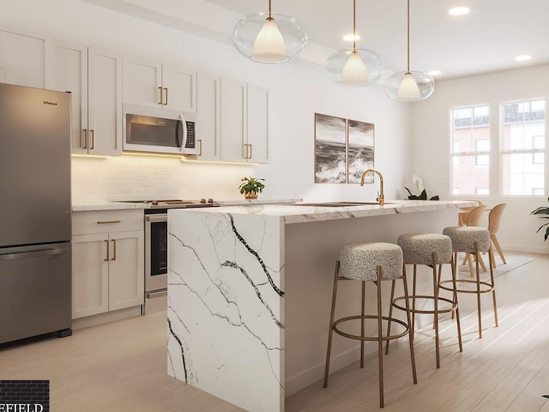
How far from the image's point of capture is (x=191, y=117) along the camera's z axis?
4882mm

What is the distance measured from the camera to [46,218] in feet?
11.7

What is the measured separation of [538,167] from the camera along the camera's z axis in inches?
283

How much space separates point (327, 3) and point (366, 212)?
303 centimetres

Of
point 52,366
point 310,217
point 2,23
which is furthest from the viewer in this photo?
point 2,23

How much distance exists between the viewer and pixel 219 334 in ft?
8.54

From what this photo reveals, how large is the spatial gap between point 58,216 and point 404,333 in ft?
8.32

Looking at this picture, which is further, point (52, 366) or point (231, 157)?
point (231, 157)

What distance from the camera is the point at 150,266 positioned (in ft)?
14.2

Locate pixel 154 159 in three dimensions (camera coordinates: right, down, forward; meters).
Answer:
(-1.18, -0.47, 4.95)

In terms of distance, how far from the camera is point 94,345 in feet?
11.6

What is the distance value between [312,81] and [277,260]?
15.9ft

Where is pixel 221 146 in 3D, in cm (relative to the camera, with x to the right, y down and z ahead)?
(-55, -63, 521)

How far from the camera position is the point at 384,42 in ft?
19.9

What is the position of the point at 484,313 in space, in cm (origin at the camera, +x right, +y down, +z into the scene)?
(178, 91, 401)

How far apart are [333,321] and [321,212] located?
25.4 inches

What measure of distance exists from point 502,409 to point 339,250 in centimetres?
117

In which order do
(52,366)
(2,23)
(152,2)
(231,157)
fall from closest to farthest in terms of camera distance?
1. (52,366)
2. (2,23)
3. (152,2)
4. (231,157)

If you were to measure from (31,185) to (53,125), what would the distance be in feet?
1.48

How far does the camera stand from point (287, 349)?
2.61 meters

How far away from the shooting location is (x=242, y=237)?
2437mm

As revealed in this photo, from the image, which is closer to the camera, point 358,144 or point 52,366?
point 52,366

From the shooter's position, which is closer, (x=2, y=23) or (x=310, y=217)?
(x=310, y=217)
